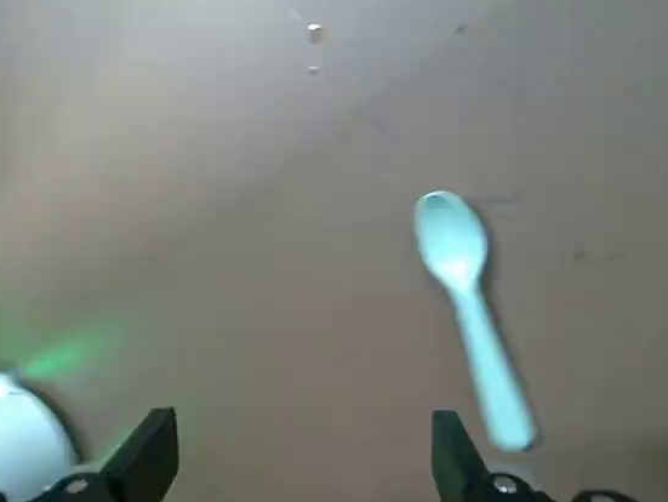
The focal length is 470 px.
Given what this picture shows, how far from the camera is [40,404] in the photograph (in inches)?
21.47

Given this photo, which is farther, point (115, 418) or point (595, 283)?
point (115, 418)

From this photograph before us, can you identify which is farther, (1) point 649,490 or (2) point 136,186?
(2) point 136,186

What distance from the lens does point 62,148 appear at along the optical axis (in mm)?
403

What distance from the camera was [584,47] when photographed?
0.679 ft

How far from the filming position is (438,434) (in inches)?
5.09

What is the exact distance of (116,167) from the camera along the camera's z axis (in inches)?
14.81

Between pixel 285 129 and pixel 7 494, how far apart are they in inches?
19.50

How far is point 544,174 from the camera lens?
9.05 inches

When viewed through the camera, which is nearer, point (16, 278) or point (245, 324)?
point (245, 324)

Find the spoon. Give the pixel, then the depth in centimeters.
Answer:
[470,311], 26.3 centimeters

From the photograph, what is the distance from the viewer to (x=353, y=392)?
32.6 centimetres

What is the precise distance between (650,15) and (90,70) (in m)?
0.361

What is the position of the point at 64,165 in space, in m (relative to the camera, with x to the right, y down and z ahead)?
(-0.235, -0.075, 0.408)

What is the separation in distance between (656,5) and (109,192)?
1.243 ft

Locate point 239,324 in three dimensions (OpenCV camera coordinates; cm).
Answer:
(-7.3, 5.6, 36.1)

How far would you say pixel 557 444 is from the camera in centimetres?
26.6

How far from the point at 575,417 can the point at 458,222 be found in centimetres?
12.6
